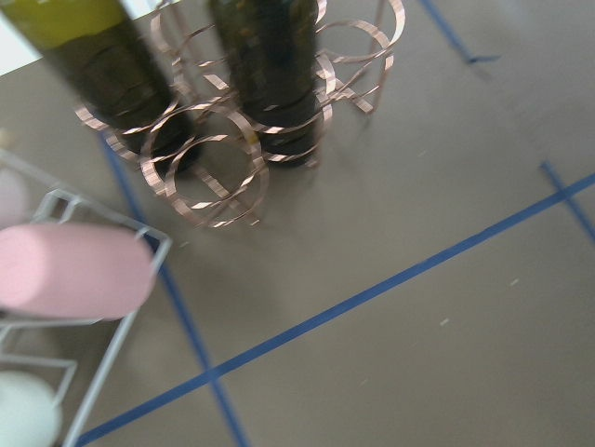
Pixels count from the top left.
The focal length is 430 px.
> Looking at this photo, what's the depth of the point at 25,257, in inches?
Around 10 inches.
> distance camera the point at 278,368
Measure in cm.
Depth: 40 centimetres.
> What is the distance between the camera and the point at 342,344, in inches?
Close to 16 inches.
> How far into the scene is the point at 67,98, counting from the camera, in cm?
I'd say 46 centimetres.
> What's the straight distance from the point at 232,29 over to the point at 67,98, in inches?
Best guess: 11 inches.
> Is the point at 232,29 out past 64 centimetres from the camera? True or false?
false
